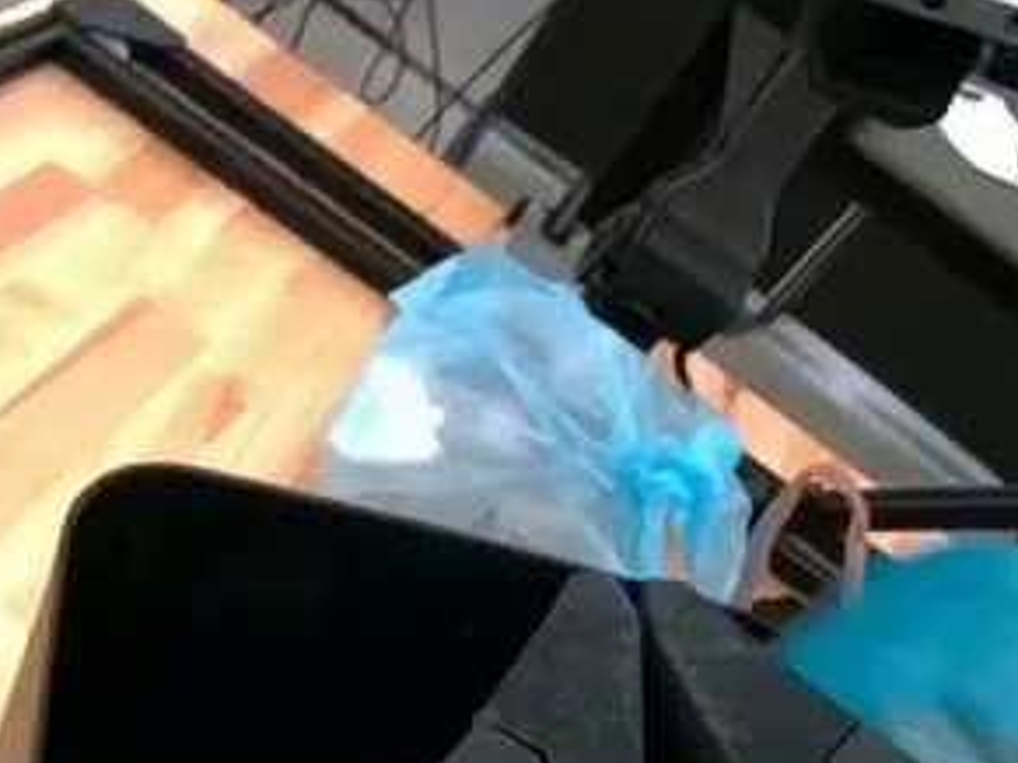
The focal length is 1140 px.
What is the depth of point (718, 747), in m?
0.07
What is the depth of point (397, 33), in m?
2.59
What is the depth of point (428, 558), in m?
0.25
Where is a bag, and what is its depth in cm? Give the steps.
Position in the image: (515, 432)
Edges: (372, 360), (736, 461)
Size in the image = √((736 − 372)² + (461 − 360)²) = 378 px
Real size ≈ 18.4 cm
Distance from the camera = focal length × real size / size in the image = 1140 × 18.4 / 378 = 55.5 cm
